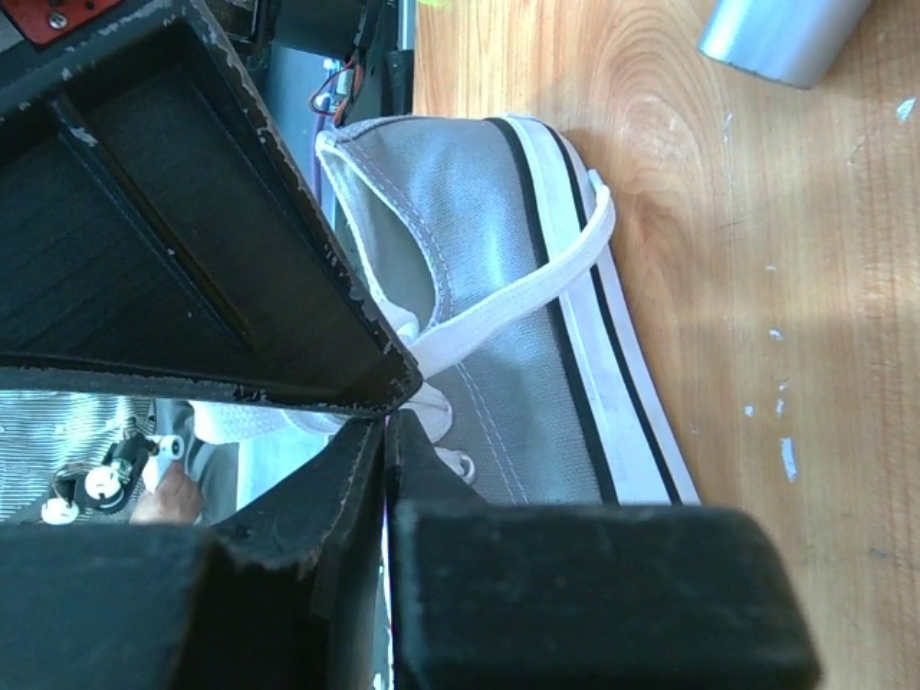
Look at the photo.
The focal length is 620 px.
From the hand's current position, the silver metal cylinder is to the right.
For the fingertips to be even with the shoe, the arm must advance 7 centimetres.
